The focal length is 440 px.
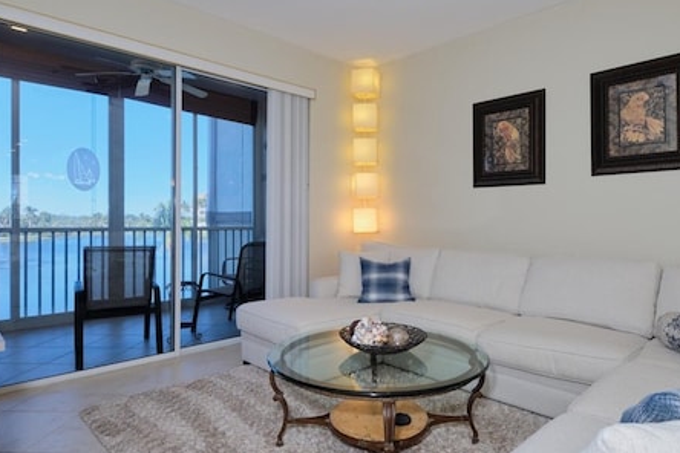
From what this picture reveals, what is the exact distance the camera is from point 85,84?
123 inches

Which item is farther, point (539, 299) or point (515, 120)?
point (515, 120)

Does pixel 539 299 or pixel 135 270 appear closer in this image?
pixel 539 299

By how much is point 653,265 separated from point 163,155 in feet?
11.1

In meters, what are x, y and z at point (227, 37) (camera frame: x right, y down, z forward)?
(-0.89, -1.51, 3.58)

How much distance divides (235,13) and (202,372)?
2.66 m

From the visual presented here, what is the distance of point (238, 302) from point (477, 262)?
2.10m

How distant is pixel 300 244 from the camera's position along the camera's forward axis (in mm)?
4138

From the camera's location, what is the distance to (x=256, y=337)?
3.08 m

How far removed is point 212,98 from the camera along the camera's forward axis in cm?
373

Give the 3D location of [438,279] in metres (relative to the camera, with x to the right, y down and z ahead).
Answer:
(0.77, 0.40, 3.36)

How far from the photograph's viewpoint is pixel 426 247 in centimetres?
401

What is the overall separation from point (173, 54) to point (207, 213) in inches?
48.8

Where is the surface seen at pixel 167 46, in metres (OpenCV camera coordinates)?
(-1.24, -1.31, 3.28)

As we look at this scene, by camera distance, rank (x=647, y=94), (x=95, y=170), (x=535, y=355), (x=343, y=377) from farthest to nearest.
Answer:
(x=95, y=170)
(x=647, y=94)
(x=535, y=355)
(x=343, y=377)

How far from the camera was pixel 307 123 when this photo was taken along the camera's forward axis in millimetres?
4136

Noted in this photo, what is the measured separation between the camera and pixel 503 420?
225 cm

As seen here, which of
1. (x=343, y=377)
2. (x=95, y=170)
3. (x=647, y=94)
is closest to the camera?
(x=343, y=377)

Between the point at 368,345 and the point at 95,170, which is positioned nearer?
the point at 368,345

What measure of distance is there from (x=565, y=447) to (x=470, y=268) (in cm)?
201

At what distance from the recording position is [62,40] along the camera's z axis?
2.95 m

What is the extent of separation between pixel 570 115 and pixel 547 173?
0.44 m

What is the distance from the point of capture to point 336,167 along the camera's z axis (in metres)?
4.36
